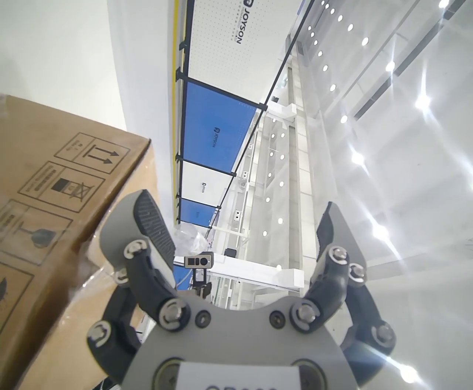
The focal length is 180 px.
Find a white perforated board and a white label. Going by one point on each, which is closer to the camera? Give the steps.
White perforated board: at (240, 65), depth ≈ 192.7 cm
White label: at (194, 375), depth ≈ 4.5 cm
Comparison: 4.5 < 192.7
Closer: white label
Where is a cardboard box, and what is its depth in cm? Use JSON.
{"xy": [64, 166], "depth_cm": 13.3}
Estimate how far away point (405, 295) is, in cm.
279.7
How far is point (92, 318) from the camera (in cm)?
13.2
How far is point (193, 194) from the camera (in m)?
3.985
